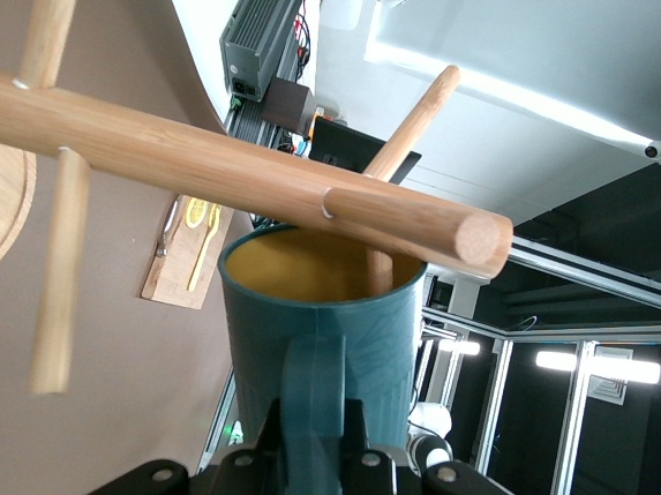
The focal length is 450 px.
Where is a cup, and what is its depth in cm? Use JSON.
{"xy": [316, 343], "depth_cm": 14.3}
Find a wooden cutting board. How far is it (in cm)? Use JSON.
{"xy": [168, 278], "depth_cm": 68.3}
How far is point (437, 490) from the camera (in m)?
0.104
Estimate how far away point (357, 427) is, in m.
0.138
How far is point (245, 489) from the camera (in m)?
0.101
